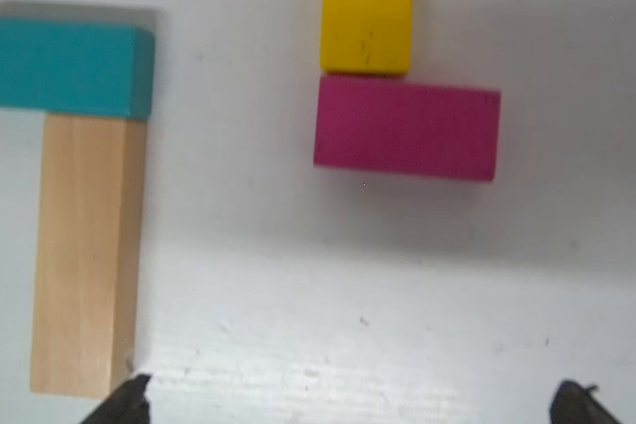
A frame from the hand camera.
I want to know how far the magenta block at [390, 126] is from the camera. It's roughly 15.2 centimeters from the lens.
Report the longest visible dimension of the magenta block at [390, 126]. About 5.9 centimeters.
